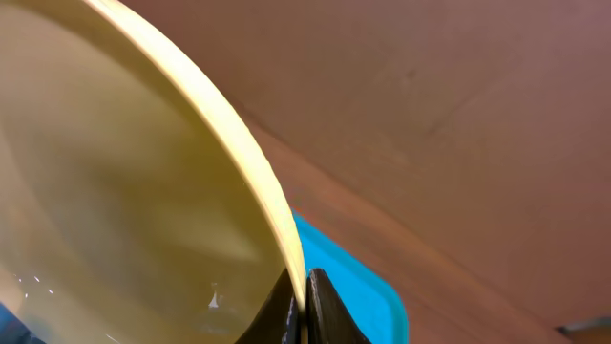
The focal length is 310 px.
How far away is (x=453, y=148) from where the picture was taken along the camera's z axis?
54.6 centimetres

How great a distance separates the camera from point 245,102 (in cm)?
57.1

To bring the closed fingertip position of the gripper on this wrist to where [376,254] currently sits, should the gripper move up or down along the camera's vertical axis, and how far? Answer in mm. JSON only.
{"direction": "down", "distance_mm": 114}

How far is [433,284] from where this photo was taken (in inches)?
23.53

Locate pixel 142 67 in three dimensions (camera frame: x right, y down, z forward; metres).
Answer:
(-0.044, -0.029, 0.085)

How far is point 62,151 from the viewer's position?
0.117m

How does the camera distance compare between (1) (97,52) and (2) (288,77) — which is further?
(2) (288,77)

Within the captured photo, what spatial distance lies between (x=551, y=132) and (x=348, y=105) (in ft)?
1.081

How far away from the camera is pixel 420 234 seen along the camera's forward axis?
2.218 feet

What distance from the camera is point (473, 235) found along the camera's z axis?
0.651 metres

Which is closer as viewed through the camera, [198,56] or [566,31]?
[566,31]

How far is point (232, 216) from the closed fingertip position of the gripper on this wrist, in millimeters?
31

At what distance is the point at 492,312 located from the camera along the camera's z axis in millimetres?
652

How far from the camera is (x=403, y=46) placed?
1.531 feet

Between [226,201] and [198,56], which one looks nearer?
[226,201]

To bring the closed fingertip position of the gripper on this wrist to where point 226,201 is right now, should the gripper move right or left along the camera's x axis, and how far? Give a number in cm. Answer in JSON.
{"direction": "left", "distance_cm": 2.4}

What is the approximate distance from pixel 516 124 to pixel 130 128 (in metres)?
0.573

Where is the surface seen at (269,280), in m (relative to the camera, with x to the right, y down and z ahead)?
(-0.011, 0.037, 0.104)

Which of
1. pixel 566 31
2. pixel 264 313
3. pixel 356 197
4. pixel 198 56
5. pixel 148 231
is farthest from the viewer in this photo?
pixel 356 197

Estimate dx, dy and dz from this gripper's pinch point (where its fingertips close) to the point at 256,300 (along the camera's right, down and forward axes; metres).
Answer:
(-0.017, 0.012, 0.017)

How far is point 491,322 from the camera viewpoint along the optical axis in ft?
2.056

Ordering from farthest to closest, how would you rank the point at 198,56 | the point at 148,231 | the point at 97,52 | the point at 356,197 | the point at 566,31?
the point at 356,197 → the point at 198,56 → the point at 566,31 → the point at 148,231 → the point at 97,52

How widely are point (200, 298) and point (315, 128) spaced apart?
473 mm

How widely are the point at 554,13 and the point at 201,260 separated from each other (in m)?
0.533

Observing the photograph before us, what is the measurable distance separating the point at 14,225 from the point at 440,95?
20.64 inches

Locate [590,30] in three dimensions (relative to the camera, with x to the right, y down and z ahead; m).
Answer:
(0.385, -0.188, 0.412)

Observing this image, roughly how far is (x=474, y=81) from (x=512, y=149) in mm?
146
